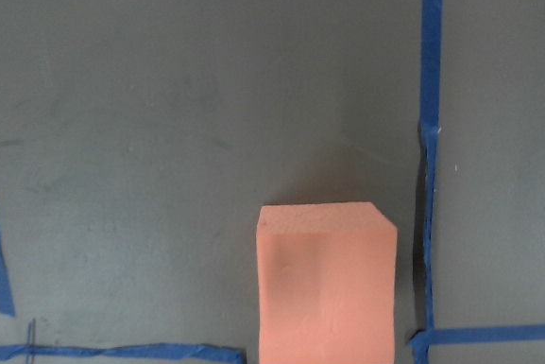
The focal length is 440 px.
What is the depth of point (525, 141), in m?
0.227
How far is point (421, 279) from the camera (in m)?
0.245
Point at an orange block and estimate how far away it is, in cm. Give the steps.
Pixel: (328, 254)
Edges: (258, 288), (392, 285)
Size in pixels = sqrt((392 - 258)^2 + (288 - 285)^2) = 134 px
Real size ≈ 5.6 cm
Depth = focal length * real size / size in pixels = 440 * 5.6 / 134 = 18.4 cm
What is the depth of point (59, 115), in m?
0.223
